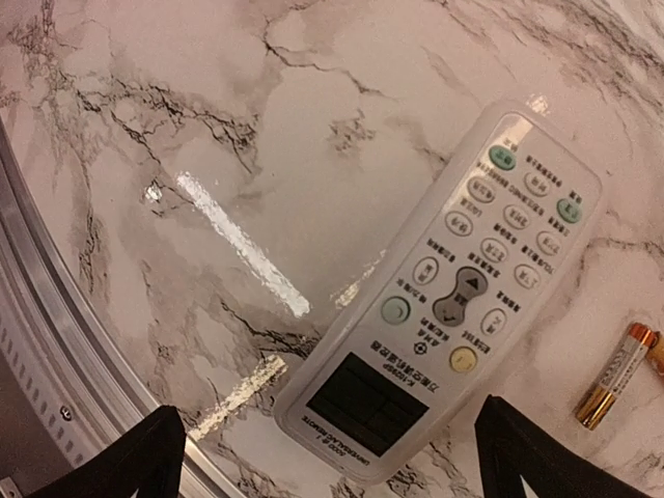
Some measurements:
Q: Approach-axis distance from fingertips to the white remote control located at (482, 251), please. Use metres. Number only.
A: 0.020
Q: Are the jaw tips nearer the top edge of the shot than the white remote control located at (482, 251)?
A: no
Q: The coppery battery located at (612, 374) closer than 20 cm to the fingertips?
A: yes
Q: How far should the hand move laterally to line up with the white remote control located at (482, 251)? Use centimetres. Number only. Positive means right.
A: 4.1
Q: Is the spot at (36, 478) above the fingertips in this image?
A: no
